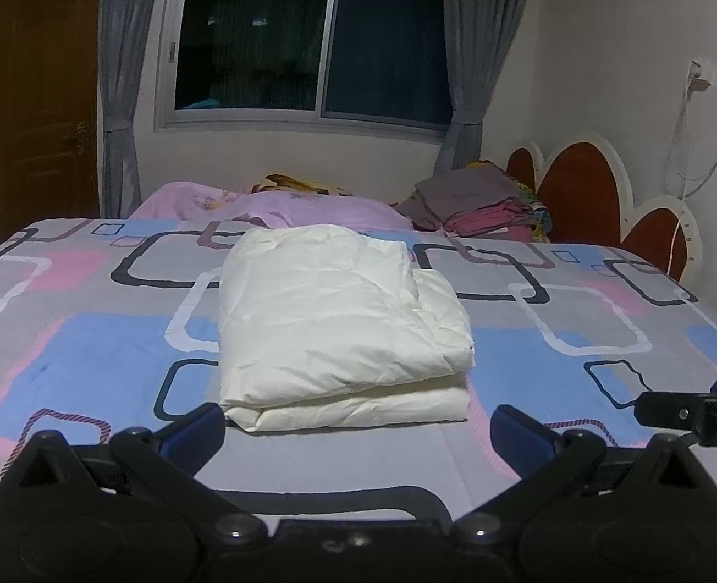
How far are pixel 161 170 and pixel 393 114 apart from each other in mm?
1321

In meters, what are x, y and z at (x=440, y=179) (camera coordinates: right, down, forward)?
(0.426, -0.586, 2.039)

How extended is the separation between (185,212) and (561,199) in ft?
5.417

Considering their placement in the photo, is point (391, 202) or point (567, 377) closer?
point (567, 377)

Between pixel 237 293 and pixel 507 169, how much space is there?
2207mm

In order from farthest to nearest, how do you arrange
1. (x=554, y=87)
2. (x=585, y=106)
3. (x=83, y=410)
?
(x=554, y=87) → (x=585, y=106) → (x=83, y=410)

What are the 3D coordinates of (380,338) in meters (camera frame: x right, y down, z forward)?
(0.020, 0.043, 0.374)

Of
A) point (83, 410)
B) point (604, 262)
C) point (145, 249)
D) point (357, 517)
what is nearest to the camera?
point (357, 517)

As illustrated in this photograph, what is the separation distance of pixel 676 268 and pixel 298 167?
1859mm

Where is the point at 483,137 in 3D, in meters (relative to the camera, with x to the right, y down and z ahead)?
(0.728, -0.911, 2.191)

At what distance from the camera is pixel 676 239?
111.5 centimetres

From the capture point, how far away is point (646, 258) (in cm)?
126.1

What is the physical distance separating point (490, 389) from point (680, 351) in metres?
0.487

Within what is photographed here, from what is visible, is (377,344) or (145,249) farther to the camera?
(145,249)

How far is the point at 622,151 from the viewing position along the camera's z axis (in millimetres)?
1418

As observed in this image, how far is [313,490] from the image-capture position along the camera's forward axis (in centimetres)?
31.2

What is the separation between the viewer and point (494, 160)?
225.6 cm

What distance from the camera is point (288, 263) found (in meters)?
0.463

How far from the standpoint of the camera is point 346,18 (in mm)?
1858

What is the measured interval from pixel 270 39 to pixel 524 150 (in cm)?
153.0

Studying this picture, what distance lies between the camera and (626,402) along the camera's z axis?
462 millimetres

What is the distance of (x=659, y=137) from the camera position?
3.958 feet

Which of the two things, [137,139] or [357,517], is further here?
[137,139]
